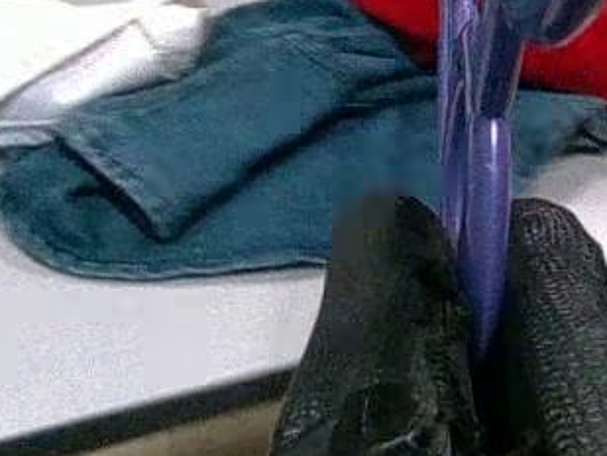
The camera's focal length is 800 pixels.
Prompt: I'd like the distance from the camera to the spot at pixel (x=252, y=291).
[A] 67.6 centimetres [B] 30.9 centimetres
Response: [B] 30.9 centimetres

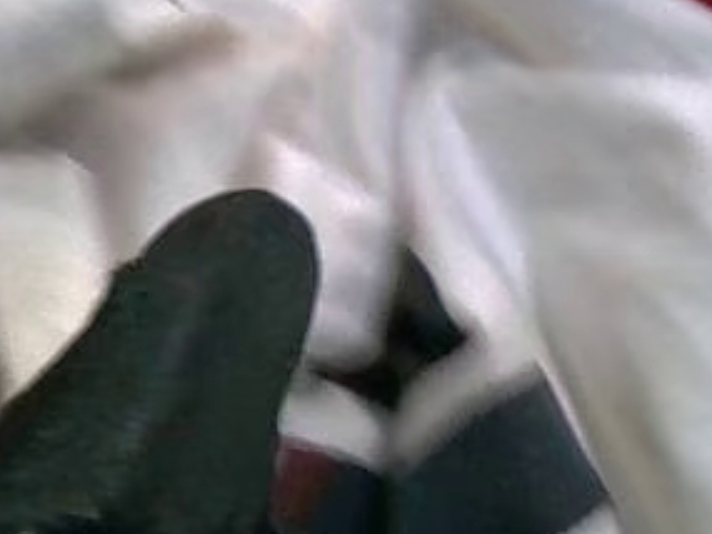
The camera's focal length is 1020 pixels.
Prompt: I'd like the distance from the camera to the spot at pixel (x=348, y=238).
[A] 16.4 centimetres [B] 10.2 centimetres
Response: [A] 16.4 centimetres

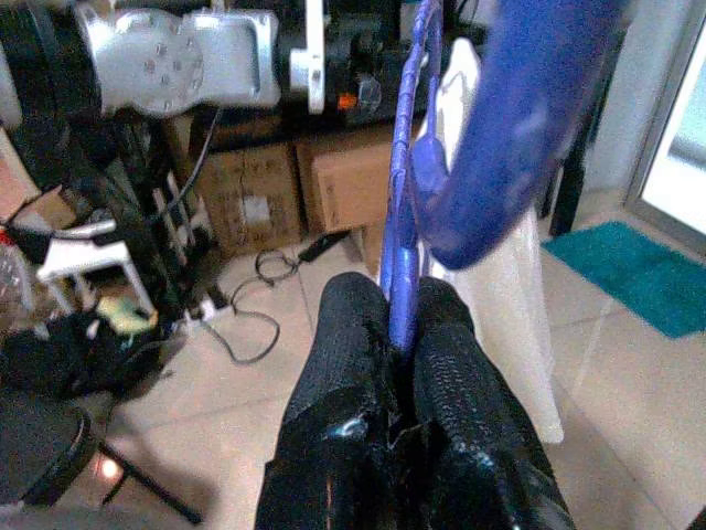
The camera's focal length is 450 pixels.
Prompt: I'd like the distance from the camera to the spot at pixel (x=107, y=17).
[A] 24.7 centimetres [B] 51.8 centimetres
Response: [A] 24.7 centimetres

